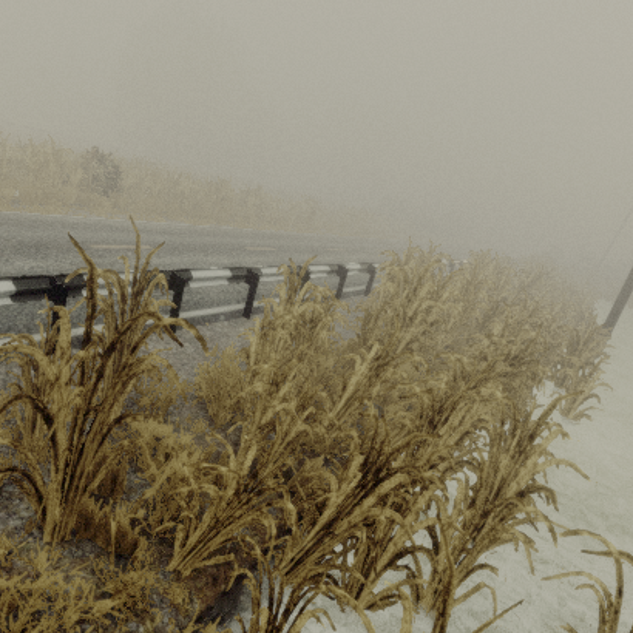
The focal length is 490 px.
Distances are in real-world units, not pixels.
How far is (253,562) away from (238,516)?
93 centimetres

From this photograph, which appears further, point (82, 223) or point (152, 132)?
point (152, 132)

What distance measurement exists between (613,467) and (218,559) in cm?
820

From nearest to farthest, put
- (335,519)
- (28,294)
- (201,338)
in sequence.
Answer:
(201,338)
(335,519)
(28,294)

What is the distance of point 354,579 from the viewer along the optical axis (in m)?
3.58

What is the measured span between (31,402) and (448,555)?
2335 mm

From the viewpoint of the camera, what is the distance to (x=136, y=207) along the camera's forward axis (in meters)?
18.5

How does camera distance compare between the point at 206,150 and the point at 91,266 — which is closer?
the point at 91,266

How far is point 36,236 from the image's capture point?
32.0ft

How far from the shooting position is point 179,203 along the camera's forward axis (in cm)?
2133

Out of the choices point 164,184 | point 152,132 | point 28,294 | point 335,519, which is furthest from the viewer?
point 152,132

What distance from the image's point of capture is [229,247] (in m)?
14.7

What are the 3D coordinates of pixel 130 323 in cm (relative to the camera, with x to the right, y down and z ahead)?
(-111, 4, 283)

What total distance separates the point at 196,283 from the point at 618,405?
11.0 metres

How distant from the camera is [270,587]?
259 cm

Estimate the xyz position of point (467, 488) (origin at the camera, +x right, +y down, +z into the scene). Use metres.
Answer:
(1.48, 1.72, 5.11)

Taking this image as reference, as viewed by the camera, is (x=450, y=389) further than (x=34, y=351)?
Yes

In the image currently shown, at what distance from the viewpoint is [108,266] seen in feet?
30.0

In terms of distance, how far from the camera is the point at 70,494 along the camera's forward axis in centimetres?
312
